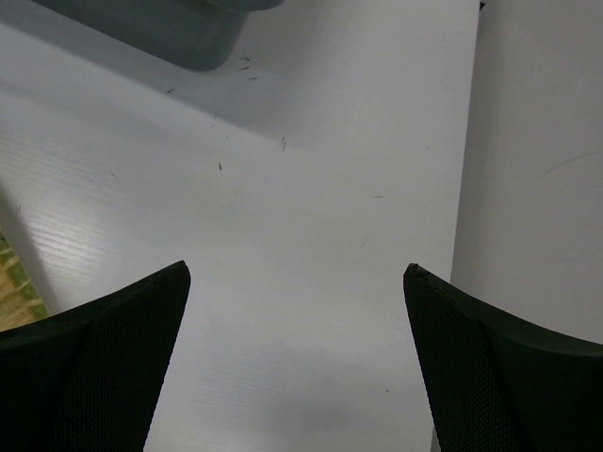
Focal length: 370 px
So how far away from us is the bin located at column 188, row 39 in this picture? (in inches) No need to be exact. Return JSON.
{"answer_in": 12}
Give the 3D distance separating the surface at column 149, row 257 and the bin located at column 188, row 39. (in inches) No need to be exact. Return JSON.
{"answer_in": 7}
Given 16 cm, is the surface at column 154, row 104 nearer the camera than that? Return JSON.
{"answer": false}
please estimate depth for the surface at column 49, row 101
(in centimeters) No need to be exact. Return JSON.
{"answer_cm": 30}
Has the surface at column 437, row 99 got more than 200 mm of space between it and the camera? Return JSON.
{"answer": true}
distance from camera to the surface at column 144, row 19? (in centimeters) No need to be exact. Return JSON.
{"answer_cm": 30}
